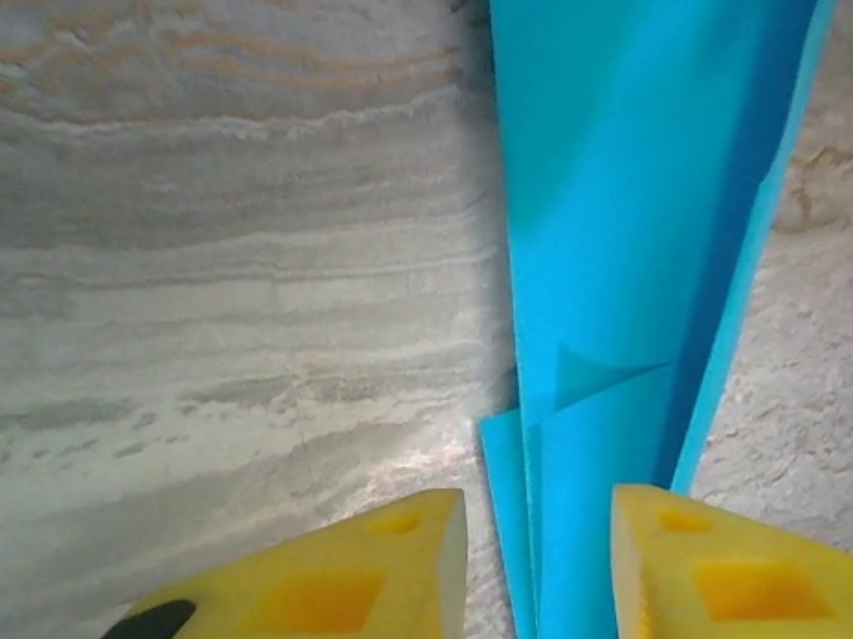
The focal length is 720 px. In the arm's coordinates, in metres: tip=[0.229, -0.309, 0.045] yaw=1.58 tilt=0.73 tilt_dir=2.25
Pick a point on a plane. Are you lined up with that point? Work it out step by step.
Plane: at (663, 144)
Where the gripper would land if lowered vertically: (431, 466)
Error right in the picture ≈ 0.037 m
Error up in the picture ≈ 0.054 m
Picture right, in the arm's axes = (cos(yaw), sin(yaw)) = (cos(1.58), sin(1.58)) = (-0.009, 1.000)
Picture up, in the arm's axes = (-sin(yaw), cos(yaw)) = (-1.000, -0.009)
Move = error right · picture right + error up · picture up = 0.037 · (-0.009, 1.000) + 0.054 · (-1.000, -0.009) = (-0.054, 0.037) m
Target = tip + move = (0.229, -0.309) + (-0.054, 0.037) = (0.175, -0.272) m
Length of the move = √((-0.054)² + 0.037²) = 0.065 m
Lined up (within 0.02 m)? 0.065 ≥ 0.02, so no
